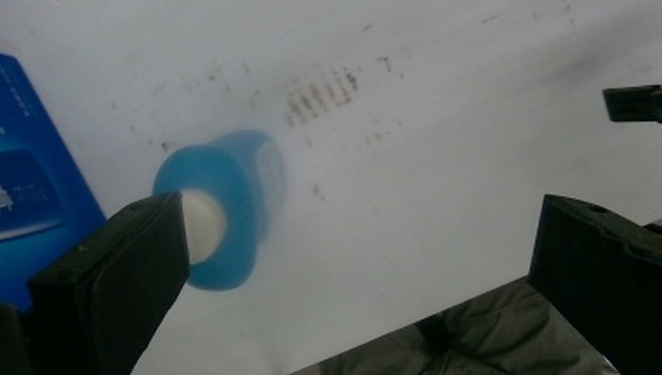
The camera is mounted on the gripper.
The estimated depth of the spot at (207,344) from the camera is 37.9 cm.
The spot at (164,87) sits 33.2 cm from the camera.
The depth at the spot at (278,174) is 34.9 cm.
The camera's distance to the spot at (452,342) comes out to 54.7 cm.
